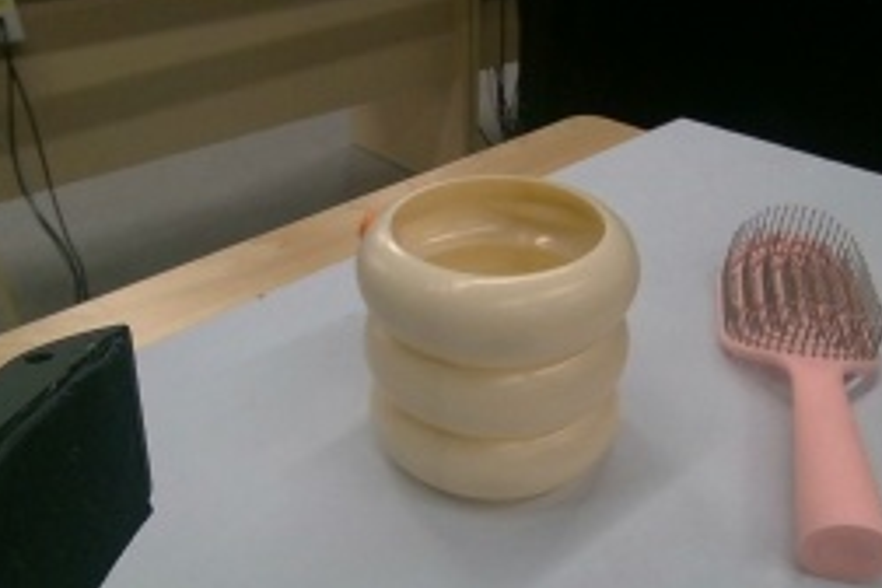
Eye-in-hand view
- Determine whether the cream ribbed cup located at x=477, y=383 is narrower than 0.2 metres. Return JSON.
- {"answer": true}
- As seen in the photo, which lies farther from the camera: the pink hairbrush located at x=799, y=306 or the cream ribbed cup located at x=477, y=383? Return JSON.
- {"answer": "pink hairbrush"}
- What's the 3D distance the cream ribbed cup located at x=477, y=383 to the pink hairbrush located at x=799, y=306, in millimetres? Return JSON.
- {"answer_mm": 199}
